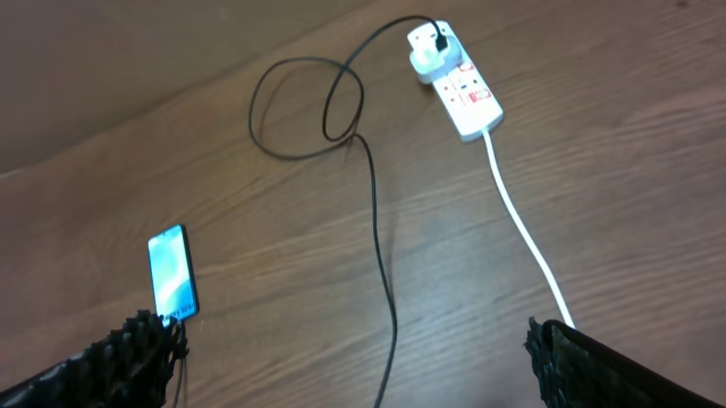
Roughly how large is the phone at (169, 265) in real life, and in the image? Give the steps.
True size ~ 15.3 cm
Edges: (164, 231), (179, 320)
Apparent size = sqrt((179 - 164)**2 + (320 - 231)**2) = 90 px
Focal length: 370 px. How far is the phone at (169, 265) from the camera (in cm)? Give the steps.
Depth = focal length * true size / apparent size = 370 * 15.3 / 90 = 62.9 cm
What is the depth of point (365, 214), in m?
0.532
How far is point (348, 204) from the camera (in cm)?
54.5
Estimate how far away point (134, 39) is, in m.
0.618
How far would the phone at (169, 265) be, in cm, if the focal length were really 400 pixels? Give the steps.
Depth = focal length * true size / apparent size = 400 * 15.3 / 90 = 68.0 cm
